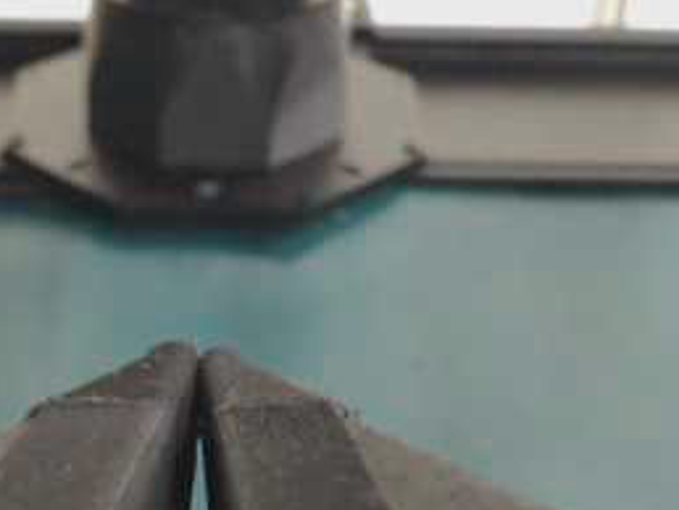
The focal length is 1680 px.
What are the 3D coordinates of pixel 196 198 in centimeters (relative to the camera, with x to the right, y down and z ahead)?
(-6.3, -2.5, 73.9)

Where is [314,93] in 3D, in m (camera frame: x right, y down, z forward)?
(-0.011, -0.074, 0.765)

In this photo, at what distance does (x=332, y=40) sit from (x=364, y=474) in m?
0.685

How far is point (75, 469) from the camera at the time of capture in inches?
3.40

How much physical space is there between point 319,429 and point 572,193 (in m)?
0.710

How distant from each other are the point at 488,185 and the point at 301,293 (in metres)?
0.138

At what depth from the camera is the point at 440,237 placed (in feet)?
2.457

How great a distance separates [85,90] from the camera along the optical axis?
2.574 feet

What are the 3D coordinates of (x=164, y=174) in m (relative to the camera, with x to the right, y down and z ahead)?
(-0.079, -0.036, 0.753)

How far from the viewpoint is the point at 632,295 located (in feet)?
2.353

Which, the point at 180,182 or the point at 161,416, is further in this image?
the point at 180,182

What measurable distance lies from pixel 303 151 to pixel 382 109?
72 millimetres

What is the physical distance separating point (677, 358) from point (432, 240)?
127 millimetres

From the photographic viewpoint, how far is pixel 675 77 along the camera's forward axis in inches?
36.55

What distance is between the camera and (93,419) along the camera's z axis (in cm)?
9.7

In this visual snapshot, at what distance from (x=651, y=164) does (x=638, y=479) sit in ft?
0.819

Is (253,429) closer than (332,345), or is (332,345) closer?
(253,429)

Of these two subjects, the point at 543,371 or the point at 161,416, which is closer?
the point at 161,416

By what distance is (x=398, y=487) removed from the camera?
8.3 centimetres

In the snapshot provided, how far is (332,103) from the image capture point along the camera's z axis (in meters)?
0.782

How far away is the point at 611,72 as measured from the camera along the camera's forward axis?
3.035ft
